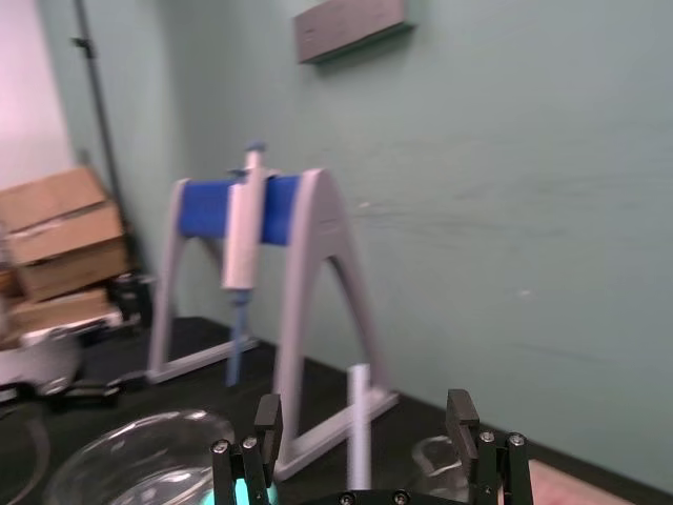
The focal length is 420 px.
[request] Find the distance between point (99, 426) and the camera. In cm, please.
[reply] 47.9cm
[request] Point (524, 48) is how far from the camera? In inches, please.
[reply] 22.3in
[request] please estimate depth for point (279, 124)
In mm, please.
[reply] 956mm
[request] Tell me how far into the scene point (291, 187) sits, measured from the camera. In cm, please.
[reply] 39.4cm
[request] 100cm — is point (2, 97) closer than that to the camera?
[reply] no
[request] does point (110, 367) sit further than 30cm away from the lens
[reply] yes
